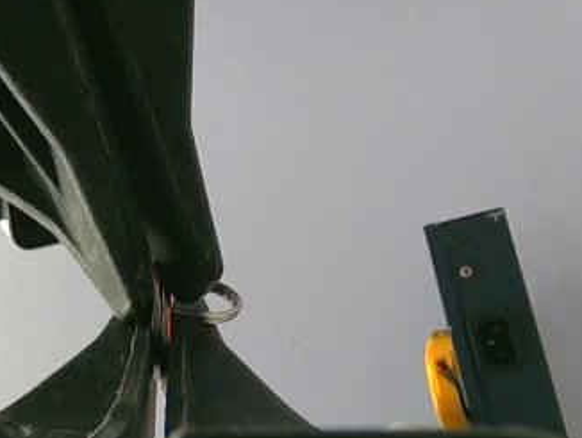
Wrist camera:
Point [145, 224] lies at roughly eleven centimetres from the camera.
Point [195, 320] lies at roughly twelve centimetres from the camera.
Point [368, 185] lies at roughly seventy-five centimetres from the camera.
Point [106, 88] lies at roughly twelve centimetres from the camera.
